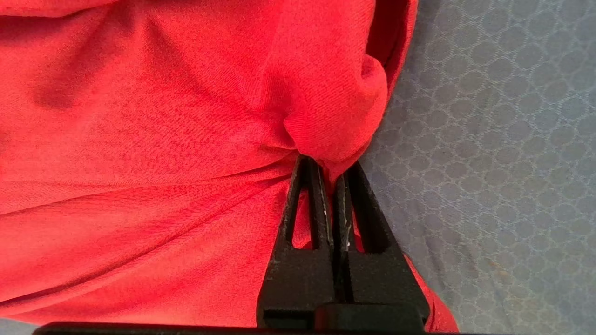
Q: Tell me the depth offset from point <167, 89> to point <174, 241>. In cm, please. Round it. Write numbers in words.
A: Two centimetres
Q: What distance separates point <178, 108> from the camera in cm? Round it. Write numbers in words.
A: Twelve centimetres
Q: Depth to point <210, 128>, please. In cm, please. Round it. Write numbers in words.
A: Twelve centimetres
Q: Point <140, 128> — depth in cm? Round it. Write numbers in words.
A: Twelve centimetres
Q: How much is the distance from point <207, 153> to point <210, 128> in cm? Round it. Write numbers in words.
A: One centimetre
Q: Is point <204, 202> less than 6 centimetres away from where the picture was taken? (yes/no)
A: No
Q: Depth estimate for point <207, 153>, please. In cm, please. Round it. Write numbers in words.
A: Twelve centimetres
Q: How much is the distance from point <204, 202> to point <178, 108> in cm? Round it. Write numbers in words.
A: Four centimetres
